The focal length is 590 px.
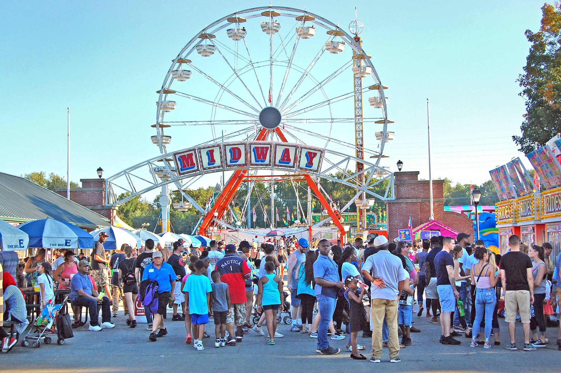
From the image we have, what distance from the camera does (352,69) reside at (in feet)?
97.2

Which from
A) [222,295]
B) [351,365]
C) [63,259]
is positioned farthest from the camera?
[63,259]

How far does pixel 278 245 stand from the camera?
146ft

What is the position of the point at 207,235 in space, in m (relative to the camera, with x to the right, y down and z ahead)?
(-5.16, 3.50, 41.59)

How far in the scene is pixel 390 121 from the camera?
2997 centimetres

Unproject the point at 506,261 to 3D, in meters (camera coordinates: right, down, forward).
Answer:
(3.52, 1.16, 9.11)

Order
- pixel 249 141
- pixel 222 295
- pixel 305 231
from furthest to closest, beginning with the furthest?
pixel 305 231, pixel 249 141, pixel 222 295

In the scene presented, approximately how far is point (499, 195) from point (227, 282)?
14027mm

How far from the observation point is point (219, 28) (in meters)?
29.8

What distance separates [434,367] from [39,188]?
22.7 metres

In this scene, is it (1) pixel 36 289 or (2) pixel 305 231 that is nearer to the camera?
(1) pixel 36 289

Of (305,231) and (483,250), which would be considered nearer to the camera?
(483,250)

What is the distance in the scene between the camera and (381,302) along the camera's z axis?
8219mm

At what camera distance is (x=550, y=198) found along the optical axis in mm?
15055

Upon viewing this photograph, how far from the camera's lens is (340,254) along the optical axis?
10.3 metres

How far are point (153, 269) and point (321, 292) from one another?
3.30 meters

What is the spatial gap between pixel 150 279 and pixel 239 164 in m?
16.0

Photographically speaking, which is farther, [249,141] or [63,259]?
[249,141]

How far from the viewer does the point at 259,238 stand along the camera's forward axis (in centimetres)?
5875

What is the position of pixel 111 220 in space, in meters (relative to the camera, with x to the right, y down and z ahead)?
(-8.14, 1.63, 28.30)

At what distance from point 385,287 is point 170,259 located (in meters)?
5.58

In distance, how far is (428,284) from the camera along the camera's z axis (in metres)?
12.3

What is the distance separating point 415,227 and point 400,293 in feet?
62.3
